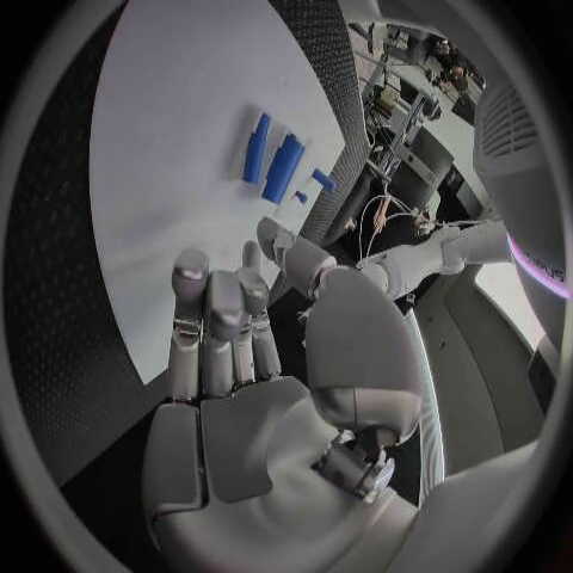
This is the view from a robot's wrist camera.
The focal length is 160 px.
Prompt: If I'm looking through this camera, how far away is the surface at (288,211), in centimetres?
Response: 27.0 centimetres

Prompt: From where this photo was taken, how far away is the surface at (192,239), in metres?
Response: 0.144 metres

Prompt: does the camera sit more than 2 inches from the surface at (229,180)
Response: Yes

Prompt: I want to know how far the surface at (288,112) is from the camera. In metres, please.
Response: 0.131 metres

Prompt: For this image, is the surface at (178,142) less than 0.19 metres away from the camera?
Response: Yes

